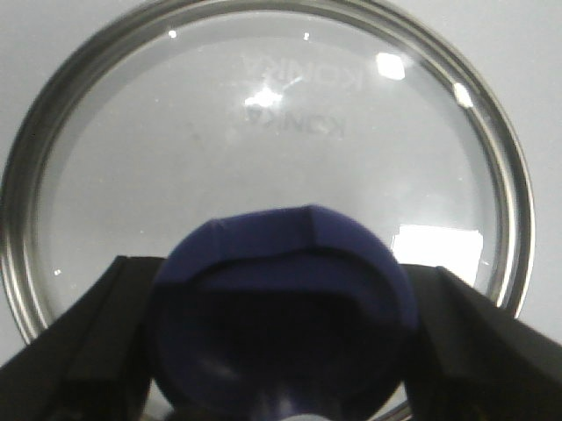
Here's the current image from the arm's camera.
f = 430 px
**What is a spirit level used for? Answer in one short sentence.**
A spirit level is used to check whether a surface is perfectly horizontal or vertical.

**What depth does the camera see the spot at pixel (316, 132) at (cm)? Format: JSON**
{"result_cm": 14.9}

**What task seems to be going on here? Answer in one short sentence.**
The gripper seems to be holding or reaching for the knob of a glass lid.

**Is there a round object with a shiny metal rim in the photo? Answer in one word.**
Yes

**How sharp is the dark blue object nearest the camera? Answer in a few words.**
Blurry and out of focus.

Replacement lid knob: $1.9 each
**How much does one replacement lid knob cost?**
One replacement lid knob costs $1.9.

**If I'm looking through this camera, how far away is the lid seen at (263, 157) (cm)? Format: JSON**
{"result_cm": 15.0}

